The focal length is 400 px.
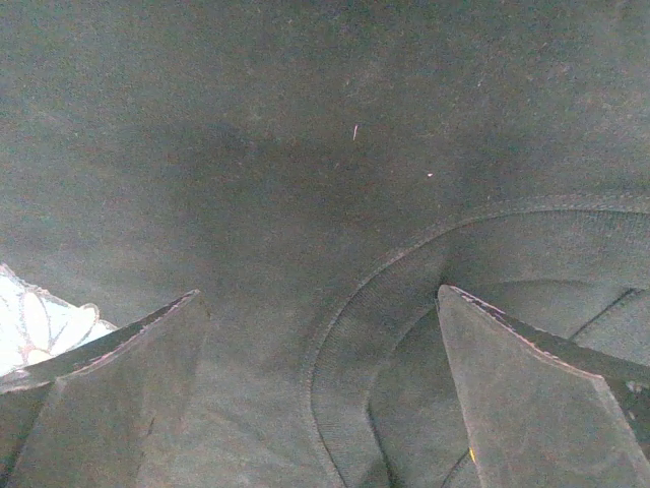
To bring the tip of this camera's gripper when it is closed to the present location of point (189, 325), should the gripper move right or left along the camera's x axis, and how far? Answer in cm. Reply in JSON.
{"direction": "left", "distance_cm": 4.3}

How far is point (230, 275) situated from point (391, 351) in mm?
74

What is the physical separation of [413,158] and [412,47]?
0.114ft

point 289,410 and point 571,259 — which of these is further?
point 289,410

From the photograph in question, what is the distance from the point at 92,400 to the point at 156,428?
33mm

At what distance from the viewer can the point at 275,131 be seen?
14.1cm

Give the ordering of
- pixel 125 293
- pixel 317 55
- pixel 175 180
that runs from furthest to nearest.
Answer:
pixel 125 293
pixel 175 180
pixel 317 55

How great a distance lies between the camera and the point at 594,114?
0.402 ft

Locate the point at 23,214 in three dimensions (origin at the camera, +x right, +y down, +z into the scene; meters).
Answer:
(-0.131, -0.015, 0.169)

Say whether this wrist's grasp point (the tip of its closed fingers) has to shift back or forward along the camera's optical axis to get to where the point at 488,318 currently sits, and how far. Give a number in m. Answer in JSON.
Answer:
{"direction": "back", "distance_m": 0.042}

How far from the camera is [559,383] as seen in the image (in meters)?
0.073

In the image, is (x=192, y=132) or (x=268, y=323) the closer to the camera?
(x=192, y=132)

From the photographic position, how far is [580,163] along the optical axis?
128 mm

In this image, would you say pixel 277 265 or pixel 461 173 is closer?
pixel 461 173

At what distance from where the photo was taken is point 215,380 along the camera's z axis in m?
0.183

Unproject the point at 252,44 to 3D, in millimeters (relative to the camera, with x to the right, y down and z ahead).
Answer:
(-25, -69, 132)

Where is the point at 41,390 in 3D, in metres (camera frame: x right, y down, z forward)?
(-0.046, 0.023, 0.063)

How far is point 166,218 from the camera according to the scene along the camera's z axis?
0.523ft

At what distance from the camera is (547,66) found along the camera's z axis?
0.120 meters

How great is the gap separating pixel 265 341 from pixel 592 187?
0.445 ft

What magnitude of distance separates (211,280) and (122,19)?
100mm

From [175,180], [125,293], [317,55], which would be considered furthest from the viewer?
[125,293]

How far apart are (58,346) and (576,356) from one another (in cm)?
21.0

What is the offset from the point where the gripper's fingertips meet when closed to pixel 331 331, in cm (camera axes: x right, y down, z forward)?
(0.4, 1.7, 1.5)

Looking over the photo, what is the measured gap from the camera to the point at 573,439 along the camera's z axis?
6.9 cm

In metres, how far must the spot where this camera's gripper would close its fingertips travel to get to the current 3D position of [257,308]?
0.033

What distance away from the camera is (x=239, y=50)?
0.133 meters
